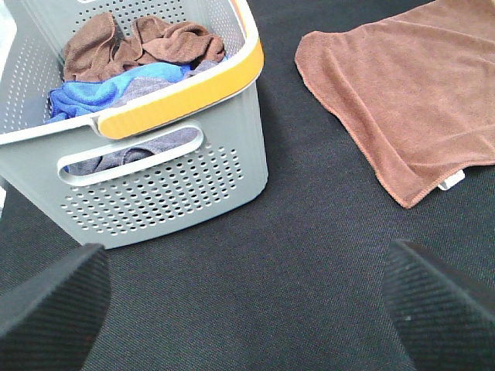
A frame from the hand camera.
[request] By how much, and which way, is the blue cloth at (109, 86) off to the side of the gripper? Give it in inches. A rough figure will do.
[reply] left 7 inches
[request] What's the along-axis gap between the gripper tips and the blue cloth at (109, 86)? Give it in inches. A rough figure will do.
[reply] about 15 inches
